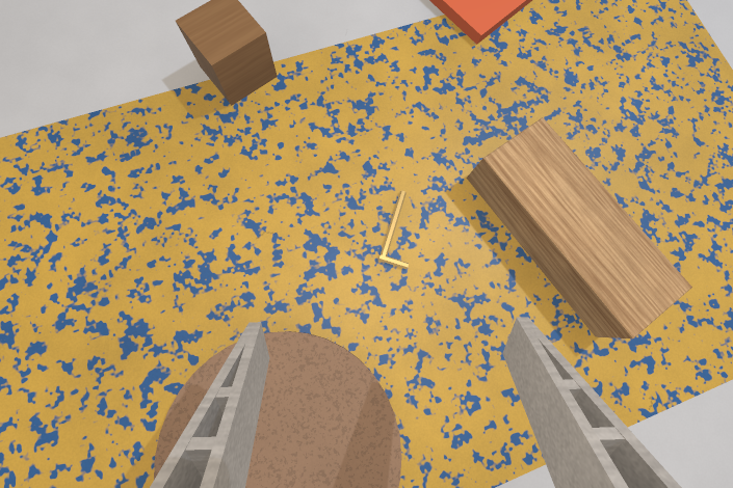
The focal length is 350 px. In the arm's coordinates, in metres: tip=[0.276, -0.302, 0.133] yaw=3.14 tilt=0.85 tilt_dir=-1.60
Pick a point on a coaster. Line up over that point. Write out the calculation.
Coaster: pixel (307, 423)
Spot straight below the gripper: (370, 333)
Offset right in the image ≈ -0.027 m
Offset up in the image ≈ -0.034 m
Image right, in the arm's axes = (cos(yaw), sin(yaw)) = (cos(3.14), sin(3.14)) = (-1.000, 0.002)
Image up, in the arm's axes = (-sin(yaw), cos(yaw)) = (-0.002, -1.000)
Move = offset right × image right + offset up × image up = -0.027 × (-1.000, 0.002) + (-0.034) × (-0.002, -1.000) = (0.027, 0.034) m
New position = tip + move = (0.276, -0.302) + (0.027, 0.034) = (0.303, -0.268) m
Length of the move = √(0.027² + 0.034²) = 0.043 m
Lined up before moving (within 0.02 m)? 0.043 ≥ 0.02, so no
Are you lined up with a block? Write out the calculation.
Block: pixel (577, 234)
Spot straight below the gripper: (370, 333)
Offset right in the image ≈ 0.084 m
Offset up in the image ≈ 0.039 m
Image right, in the arm's axes = (cos(yaw), sin(yaw)) = (cos(3.14), sin(3.14)) = (-1.000, 0.002)
Image up, in the arm's axes = (-sin(yaw), cos(yaw)) = (-0.002, -1.000)
Move = offset right × image right + offset up × image up = 0.084 × (-1.000, 0.002) + 0.039 × (-0.002, -1.000) = (-0.084, -0.039) m
New position = tip + move = (0.276, -0.302) + (-0.084, -0.039) = (0.192, -0.341) m
Length of the move = √((-0.084)² + (-0.039)²) = 0.093 m
Lined up (within 0.02 m)? 0.093 ≥ 0.02, so no
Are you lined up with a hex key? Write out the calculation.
Hex key: pixel (391, 234)
Spot straight below the gripper: (370, 333)
Offset right in the image ≈ 0.011 m
Offset up in the image ≈ 0.044 m
Image right, in the arm's axes = (cos(yaw), sin(yaw)) = (cos(3.14), sin(3.14)) = (-1.000, 0.002)
Image up, in the arm's axes = (-sin(yaw), cos(yaw)) = (-0.002, -1.000)
Move = offset right × image right + offset up × image up = 0.011 × (-1.000, 0.002) + 0.044 × (-0.002, -1.000) = (-0.011, -0.044) m
New position = tip + move = (0.276, -0.302) + (-0.011, -0.044) = (0.265, -0.346) m
Length of the move = √((-0.011)² + (-0.044)²) = 0.045 m
Lined up (within 0.02 m)? 0.045 ≥ 0.02, so no
